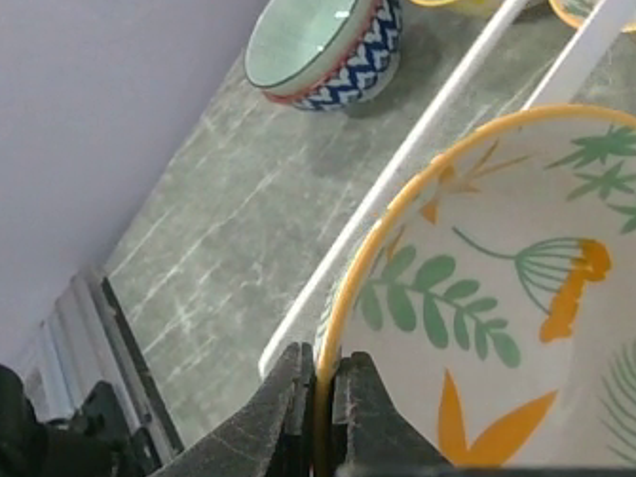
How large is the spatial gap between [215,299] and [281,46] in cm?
19.0

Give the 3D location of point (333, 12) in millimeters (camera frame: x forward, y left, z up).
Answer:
(520, -11, 155)

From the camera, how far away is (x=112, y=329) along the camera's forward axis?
669 millimetres

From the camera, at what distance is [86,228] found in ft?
2.514

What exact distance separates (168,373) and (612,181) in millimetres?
450

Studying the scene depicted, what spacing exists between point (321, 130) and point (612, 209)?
392mm

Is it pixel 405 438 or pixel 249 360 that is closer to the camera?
pixel 405 438

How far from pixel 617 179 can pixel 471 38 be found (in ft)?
1.044

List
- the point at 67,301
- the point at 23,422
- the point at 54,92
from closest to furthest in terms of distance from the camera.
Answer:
the point at 23,422
the point at 54,92
the point at 67,301

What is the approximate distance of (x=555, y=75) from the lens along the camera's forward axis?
240 millimetres

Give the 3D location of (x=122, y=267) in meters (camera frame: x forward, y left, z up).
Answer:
(0.717, 0.184, -0.027)

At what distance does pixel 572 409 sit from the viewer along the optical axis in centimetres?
18.6

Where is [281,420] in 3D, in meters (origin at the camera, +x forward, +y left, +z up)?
(0.103, 0.005, -0.025)

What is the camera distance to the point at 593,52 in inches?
9.53

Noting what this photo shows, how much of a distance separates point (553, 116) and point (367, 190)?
0.325 m

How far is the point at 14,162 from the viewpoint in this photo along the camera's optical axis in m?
0.714

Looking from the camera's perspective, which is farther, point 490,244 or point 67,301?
point 67,301

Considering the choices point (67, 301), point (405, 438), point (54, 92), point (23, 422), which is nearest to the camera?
point (405, 438)

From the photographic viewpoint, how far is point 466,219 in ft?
0.561

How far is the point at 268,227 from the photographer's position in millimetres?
549

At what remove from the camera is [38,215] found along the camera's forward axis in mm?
742

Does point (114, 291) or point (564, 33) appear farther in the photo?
point (114, 291)

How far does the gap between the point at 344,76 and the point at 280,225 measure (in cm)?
12.3
